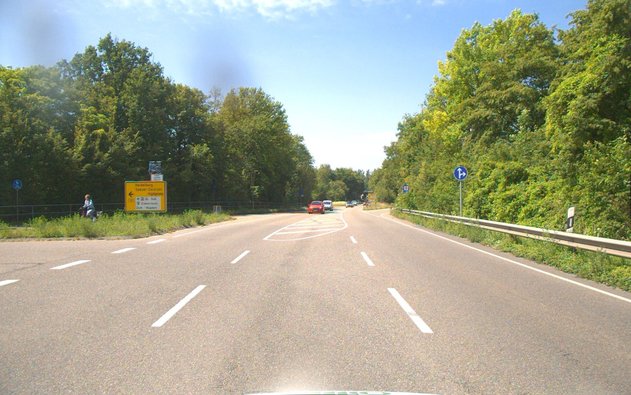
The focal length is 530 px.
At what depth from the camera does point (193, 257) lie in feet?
42.4

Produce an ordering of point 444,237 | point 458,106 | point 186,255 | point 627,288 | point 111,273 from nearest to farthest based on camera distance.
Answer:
point 627,288
point 111,273
point 186,255
point 444,237
point 458,106

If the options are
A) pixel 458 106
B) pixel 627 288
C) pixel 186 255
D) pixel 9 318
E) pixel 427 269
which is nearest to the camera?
pixel 9 318

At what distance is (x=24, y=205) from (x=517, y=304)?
116ft

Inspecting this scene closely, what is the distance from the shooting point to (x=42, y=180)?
119 feet

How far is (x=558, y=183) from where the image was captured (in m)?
19.9

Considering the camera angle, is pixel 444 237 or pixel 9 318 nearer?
pixel 9 318

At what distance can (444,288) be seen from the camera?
8.99 m

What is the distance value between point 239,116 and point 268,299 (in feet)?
199

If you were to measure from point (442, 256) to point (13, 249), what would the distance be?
12342mm

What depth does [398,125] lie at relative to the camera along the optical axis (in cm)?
6276

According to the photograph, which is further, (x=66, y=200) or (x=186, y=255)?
(x=66, y=200)

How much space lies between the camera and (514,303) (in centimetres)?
763

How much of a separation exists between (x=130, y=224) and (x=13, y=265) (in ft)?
37.9

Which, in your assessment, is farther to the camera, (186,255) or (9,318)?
(186,255)

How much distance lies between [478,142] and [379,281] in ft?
74.4

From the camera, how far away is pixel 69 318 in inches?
256

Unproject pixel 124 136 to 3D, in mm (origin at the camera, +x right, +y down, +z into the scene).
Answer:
(-17737, -4979, 47970)

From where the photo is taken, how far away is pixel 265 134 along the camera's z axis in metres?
66.5

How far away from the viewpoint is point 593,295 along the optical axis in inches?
330

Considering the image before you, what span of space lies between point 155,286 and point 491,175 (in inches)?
754

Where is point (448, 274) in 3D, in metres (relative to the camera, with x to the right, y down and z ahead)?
(2.54, 1.51, 10.56)

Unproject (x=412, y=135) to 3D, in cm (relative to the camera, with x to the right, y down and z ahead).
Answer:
(963, -590, 5569)
